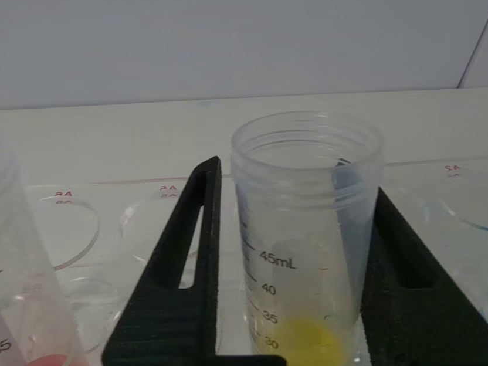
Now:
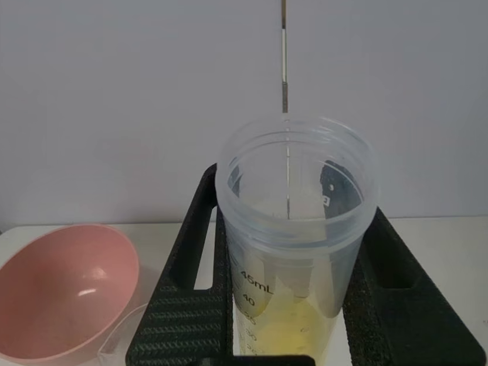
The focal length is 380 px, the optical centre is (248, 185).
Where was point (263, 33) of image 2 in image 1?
out of view
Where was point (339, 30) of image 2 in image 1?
out of view
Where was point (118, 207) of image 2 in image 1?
out of view
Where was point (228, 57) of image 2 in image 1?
out of view
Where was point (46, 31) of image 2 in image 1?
out of view
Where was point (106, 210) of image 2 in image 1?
out of view
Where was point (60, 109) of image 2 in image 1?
out of view
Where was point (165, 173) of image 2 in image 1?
out of view
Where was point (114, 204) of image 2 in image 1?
out of view
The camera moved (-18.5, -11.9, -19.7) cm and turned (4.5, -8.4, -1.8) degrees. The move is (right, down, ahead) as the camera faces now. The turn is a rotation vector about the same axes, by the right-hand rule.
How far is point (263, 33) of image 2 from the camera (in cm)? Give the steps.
Match in image 1: out of view, so can't triangulate
Depth by eye ≈ 32.6 cm
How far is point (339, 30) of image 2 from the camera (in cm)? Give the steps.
Match in image 1: out of view, so can't triangulate
Depth by eye ≈ 32.2 cm
